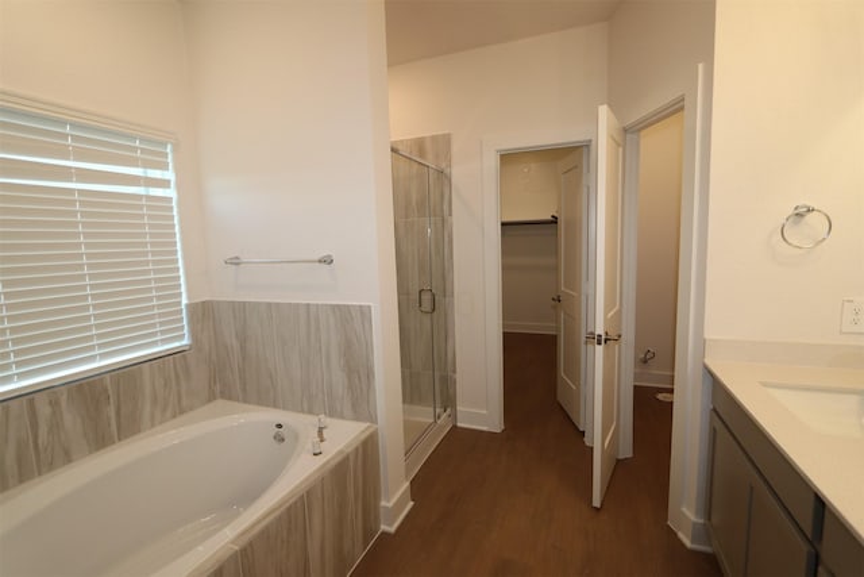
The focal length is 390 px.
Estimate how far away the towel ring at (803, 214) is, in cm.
155.1
